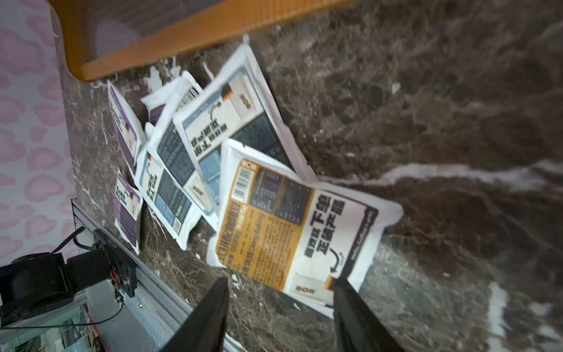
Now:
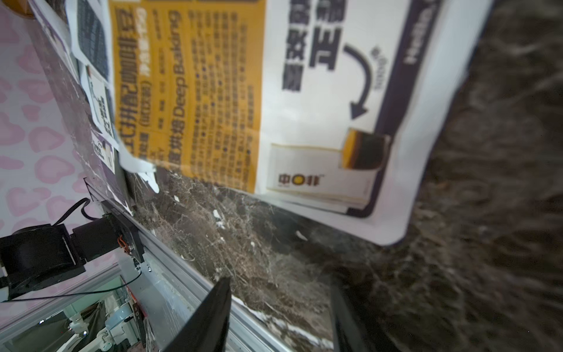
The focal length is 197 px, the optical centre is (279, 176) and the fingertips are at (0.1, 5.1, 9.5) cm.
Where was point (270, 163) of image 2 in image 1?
[293, 280]
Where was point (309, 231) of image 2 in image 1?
[302, 305]
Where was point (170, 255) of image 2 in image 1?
[171, 296]
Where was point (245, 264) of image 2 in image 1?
[251, 317]
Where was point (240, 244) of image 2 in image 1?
[250, 302]
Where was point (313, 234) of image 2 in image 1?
[304, 307]
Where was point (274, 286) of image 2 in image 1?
[272, 336]
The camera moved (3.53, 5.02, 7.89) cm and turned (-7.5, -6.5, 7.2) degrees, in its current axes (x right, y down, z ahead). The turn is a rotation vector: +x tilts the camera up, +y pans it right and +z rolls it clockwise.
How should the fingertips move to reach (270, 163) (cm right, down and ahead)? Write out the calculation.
Match in image 1: (293, 280)
Lens distortion: small, but non-square pixels can throw off triangulation
Estimated depth ~ 7.8 cm
Right of the camera = (x - centre x) * depth / focal length = (270 - 279) * 7.8 / 197 = -0.4 cm
Down from the camera = (y - centre y) * depth / focal length = (163 - 176) * 7.8 / 197 = -0.5 cm
Offset = (right, down, depth) - fingertips = (-0.4, -0.5, 7.8) - (0.1, 5.1, 9.5) = (-0.5, -5.6, -1.7) cm
Would the fingertips close on that exact spot? no
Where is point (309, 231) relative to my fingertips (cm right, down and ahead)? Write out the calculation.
Match in image 1: (302, 305)
Lens distortion: small, but non-square pixels can throw off triangulation
Estimated depth ~ 9.6 cm
Right of the camera ~ 1.4 cm
Down from the camera ~ 2.5 cm
Offset = (right, down, depth) - fingertips = (1.4, 2.5, 9.6) - (0.1, 5.1, 9.5) = (1.3, -2.6, 0.1) cm
Would the fingertips close on that exact spot? no
